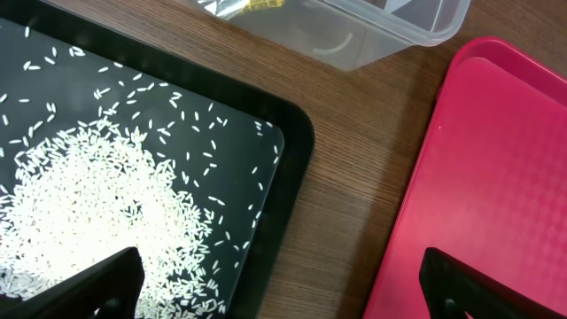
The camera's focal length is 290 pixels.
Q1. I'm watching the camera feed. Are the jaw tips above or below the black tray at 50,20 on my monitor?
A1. Below

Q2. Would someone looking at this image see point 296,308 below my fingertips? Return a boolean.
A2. True

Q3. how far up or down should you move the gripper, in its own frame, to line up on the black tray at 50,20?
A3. 7.2 centimeters up

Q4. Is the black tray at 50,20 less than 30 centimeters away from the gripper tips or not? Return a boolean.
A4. True

